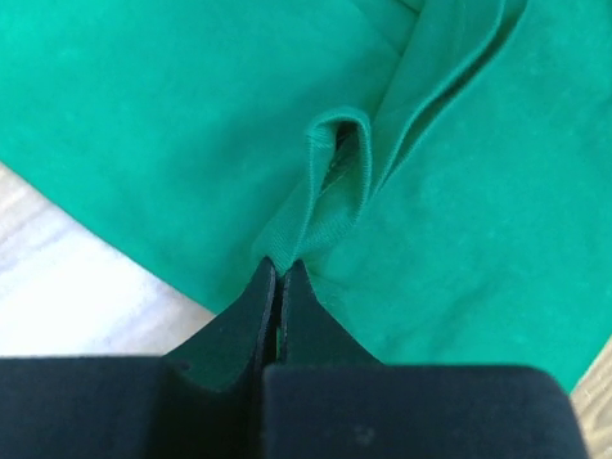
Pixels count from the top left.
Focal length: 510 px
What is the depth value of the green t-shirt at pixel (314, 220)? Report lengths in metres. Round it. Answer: approx. 0.15 m
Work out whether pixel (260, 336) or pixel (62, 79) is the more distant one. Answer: pixel (62, 79)
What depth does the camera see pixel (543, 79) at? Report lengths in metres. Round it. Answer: approx. 0.20 m
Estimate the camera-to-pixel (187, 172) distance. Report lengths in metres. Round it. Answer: approx. 0.18 m
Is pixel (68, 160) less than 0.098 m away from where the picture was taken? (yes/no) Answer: no
